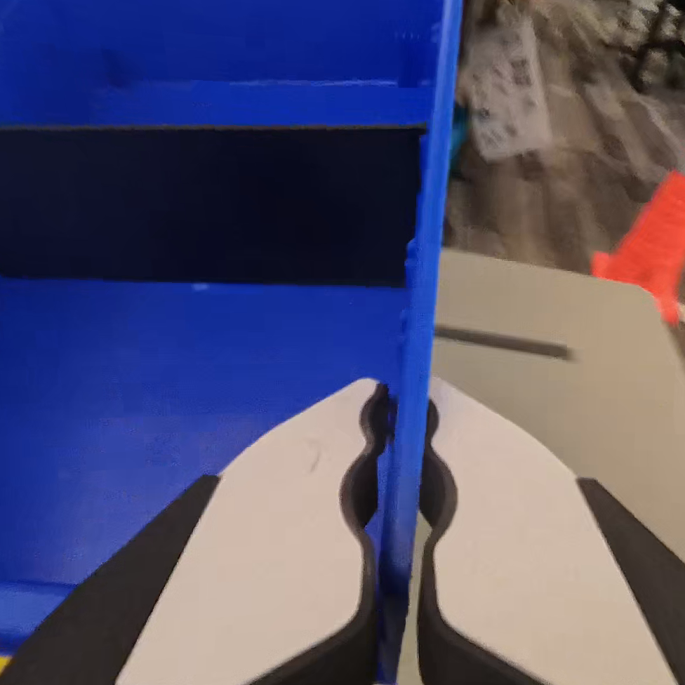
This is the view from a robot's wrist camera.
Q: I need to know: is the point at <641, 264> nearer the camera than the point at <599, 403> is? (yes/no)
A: no
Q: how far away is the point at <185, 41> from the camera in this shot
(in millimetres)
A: 316 mm
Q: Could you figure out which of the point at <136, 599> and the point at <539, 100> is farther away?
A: the point at <539, 100>
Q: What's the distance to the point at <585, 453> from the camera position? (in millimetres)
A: 481 mm
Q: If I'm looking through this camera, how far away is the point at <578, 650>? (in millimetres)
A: 59 mm
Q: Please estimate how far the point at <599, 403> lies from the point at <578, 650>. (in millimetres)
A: 530 mm
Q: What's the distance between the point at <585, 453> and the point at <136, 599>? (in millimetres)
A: 486 mm
